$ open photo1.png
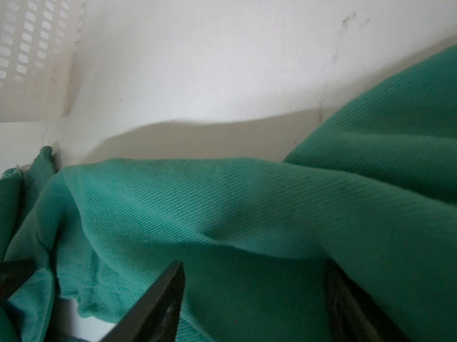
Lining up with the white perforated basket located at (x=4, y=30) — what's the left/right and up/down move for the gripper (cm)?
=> 22.8 cm left / 9.1 cm up
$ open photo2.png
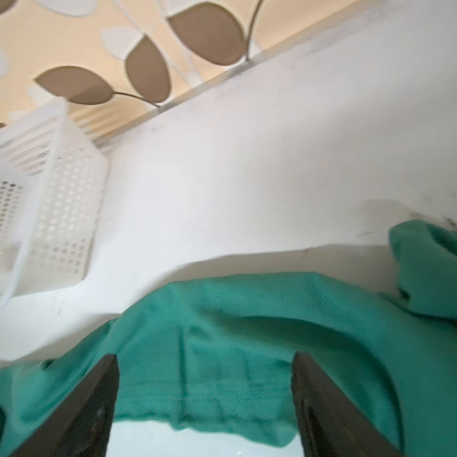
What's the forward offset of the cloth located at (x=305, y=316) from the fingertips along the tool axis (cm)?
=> 7.6 cm
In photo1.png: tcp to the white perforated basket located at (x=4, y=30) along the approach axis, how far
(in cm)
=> 16.8 cm
